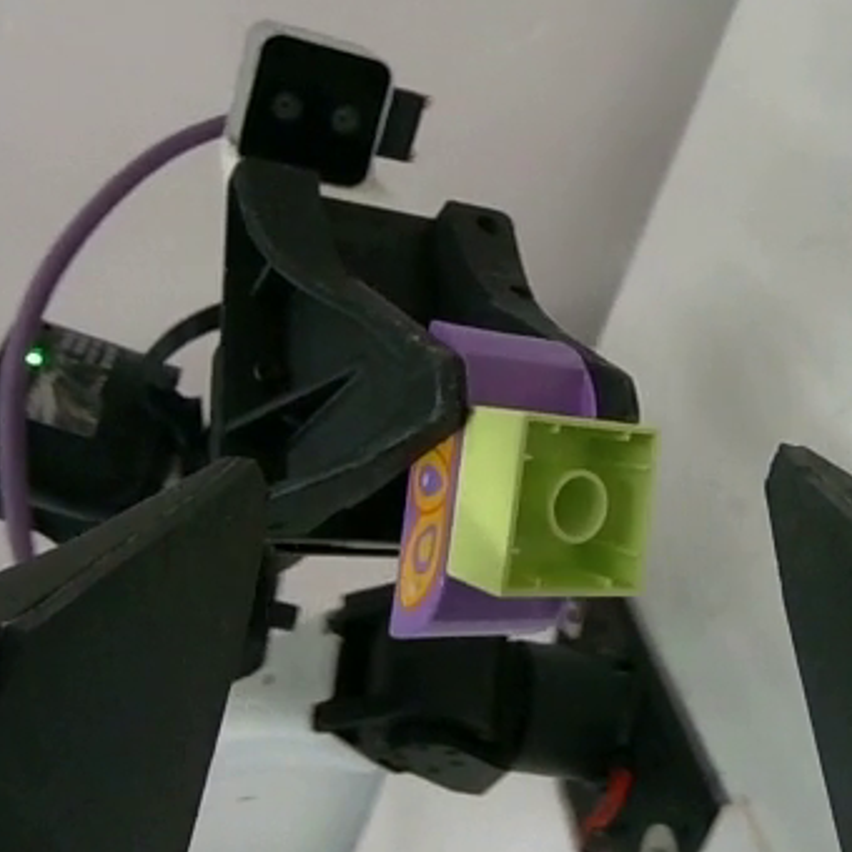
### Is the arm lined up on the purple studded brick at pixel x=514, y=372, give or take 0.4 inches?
nope

